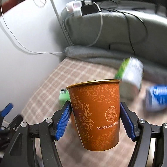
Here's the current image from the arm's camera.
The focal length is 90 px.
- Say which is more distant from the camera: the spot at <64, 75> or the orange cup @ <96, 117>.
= spot at <64, 75>
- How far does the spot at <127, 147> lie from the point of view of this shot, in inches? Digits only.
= 6.5
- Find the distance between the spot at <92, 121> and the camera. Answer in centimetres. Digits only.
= 8.4
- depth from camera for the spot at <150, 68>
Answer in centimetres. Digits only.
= 22.6
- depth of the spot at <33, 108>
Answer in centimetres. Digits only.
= 33.5
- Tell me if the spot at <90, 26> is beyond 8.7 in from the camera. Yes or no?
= yes
